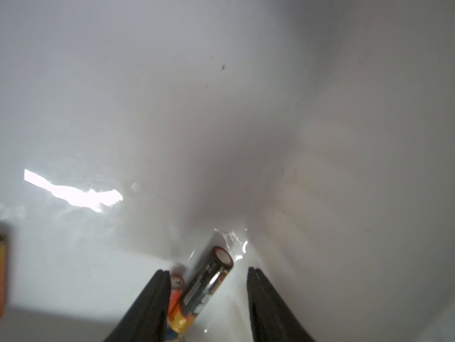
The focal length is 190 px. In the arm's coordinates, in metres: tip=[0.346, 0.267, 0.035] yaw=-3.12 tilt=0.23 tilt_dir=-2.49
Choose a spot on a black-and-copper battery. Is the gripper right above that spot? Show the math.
Black-and-copper battery: at (212, 271)
Spot straight below the gripper: (207, 263)
Gap right in the image ≈ 0.003 m
Gap up in the image ≈ -0.003 m
Image right, in the arm's axes = (cos(yaw), sin(yaw)) = (cos(-3.12), sin(-3.12)) = (-1.000, -0.022)
Image up, in the arm's axes = (-sin(yaw), cos(yaw)) = (0.022, -1.000)
Move = gap right × image right + gap up × image up = 0.003 × (-1.000, -0.022) + (-0.003) × (0.022, -1.000) = (-0.003, 0.003) m
Goal = tip + move = (0.346, 0.267) + (-0.003, 0.003) = (0.343, 0.270) m
Distance to move = √((-0.003)² + 0.003²) = 0.004 m
Lined up (within 0.02 m)? 0.004 < 0.02, so yes
